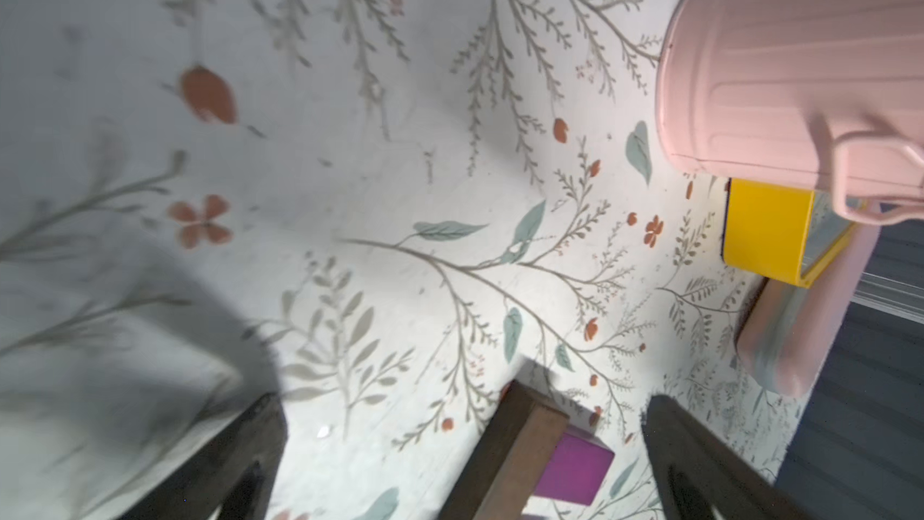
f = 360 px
tool tip to the brown block along axis (centimetres) = 2.6
required lateral move for the brown block = right
in-hand camera vertical offset from the gripper's centerline to the brown block (centimetres; positive means up) = -5.5
